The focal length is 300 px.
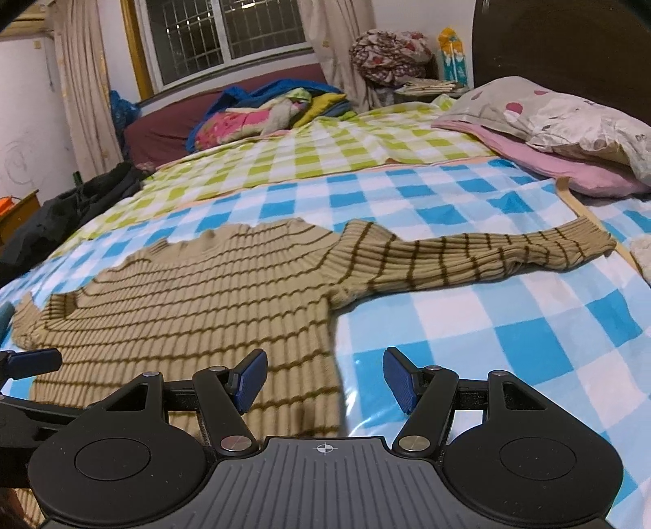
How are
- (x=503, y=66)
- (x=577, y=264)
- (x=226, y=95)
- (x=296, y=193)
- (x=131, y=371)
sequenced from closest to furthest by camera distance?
(x=131, y=371)
(x=577, y=264)
(x=296, y=193)
(x=503, y=66)
(x=226, y=95)

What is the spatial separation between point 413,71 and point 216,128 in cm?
126.7

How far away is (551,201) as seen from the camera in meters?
0.34

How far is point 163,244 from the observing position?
1.338 feet

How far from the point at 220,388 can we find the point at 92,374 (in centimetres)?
25.8

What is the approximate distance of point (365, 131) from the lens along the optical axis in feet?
2.64

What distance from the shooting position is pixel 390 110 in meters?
1.08

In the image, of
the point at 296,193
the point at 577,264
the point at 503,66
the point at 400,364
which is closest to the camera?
the point at 400,364

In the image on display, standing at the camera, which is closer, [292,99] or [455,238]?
[455,238]

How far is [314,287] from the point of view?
26.8cm

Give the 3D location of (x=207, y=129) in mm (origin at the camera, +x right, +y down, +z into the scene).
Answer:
(-750, -954, 1648)

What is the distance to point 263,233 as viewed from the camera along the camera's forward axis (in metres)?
0.39

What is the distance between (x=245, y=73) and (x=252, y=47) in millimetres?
300

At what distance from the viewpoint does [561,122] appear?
1.299 feet

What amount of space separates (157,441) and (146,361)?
0.22 m

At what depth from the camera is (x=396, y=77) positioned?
151.7 centimetres

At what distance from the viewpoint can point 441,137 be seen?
0.69m

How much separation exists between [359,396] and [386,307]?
85mm

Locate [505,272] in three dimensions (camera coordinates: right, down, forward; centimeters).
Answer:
(16.7, -0.7, 24.8)

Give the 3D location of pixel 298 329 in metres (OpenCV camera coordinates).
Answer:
(-0.021, 0.038, 0.233)

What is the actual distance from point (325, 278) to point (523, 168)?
507 mm

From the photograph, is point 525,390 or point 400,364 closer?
point 525,390

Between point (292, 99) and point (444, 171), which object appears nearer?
point (444, 171)
